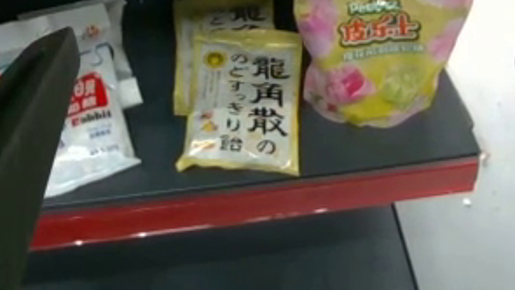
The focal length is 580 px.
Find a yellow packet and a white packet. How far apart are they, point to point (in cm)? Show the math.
Yellow packet: pixel (243, 119), depth: about 64.0 cm
White packet: pixel (110, 0), depth: about 74.9 cm
Offset in the image plane: about 22.8 cm
Depth offset = 74.9 - 64.0 = 10.9 cm
Total distance = sqrt(offset in the image plane^2 + depth offset^2) = sqrt(22.8^2 + 10.9^2) = 25.3 cm
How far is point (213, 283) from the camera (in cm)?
94.8
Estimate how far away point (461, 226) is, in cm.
112.7
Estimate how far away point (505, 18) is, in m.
1.442
